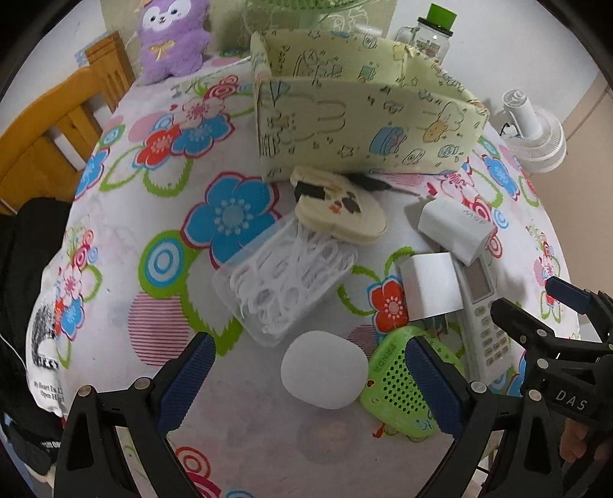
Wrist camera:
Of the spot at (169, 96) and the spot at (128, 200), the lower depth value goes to the spot at (128, 200).
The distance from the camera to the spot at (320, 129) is 13.7 centimeters.
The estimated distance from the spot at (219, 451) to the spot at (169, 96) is 42.4 centimeters.
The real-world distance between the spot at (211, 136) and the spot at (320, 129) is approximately 13.8 centimeters.
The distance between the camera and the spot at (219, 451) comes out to 11.9 centimeters.
